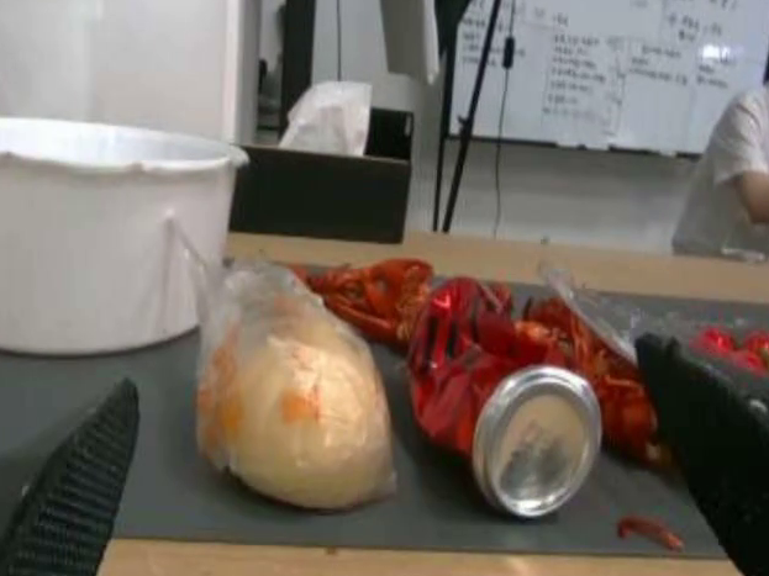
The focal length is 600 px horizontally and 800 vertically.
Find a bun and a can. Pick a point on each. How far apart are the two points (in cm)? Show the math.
Bun: at (296, 406), depth ≈ 22.6 cm
Can: at (506, 418), depth ≈ 22.9 cm
Difference across the image ≈ 8.0 cm
Depth difference = 22.9 - 22.6 = 0.3 cm
Straight-line distance = √(difference across the image² + depth difference²) = √(8.0² + 0.3²) = 8.0 cm
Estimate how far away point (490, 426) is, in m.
0.230
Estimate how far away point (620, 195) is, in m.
2.833
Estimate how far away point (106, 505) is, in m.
0.106
